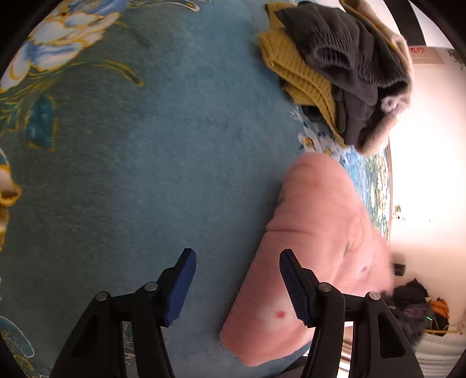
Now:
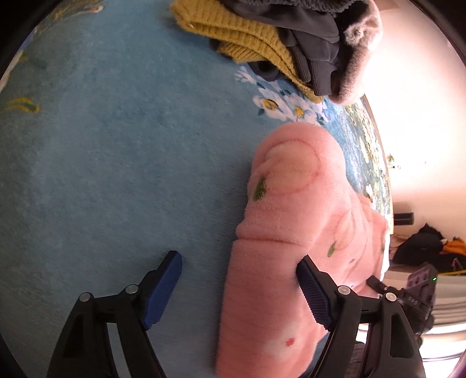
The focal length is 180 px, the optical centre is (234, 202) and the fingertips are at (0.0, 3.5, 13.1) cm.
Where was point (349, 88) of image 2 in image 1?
[372, 144]
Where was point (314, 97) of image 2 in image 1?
[342, 144]
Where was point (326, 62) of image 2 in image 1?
[360, 120]
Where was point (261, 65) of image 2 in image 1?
[311, 109]
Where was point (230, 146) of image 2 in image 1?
[276, 168]
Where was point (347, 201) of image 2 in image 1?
[352, 227]
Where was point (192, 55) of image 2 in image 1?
[265, 88]
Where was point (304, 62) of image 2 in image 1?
[343, 116]
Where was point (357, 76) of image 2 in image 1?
[381, 136]
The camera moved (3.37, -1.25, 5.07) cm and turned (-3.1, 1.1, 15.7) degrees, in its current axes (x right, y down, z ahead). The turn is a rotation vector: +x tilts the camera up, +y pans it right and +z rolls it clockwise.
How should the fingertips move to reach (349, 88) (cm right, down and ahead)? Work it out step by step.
Same point in image 1: (372, 144)
Lens distortion: too large to triangulate
Estimated depth ≈ 18.0 cm
Right of the camera ≈ 16.5 cm
Down from the camera ≈ -16.4 cm
From the fingertips = (right, down, depth) - fingertips = (16.5, -16.4, 18.0) - (0.0, 3.5, 13.1) = (16.5, -19.9, 4.9) cm
Would the fingertips close on that exact spot? no
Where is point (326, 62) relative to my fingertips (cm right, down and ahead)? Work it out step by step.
Same point in image 1: (360, 120)
Lens distortion: too large to triangulate
Estimated depth ≈ 15.0 cm
Right of the camera ≈ 11.4 cm
Down from the camera ≈ -17.5 cm
From the fingertips = (right, down, depth) - fingertips = (11.4, -17.5, 15.0) - (0.0, 3.5, 13.1) = (11.4, -21.0, 1.9) cm
Would the fingertips close on that exact spot? no
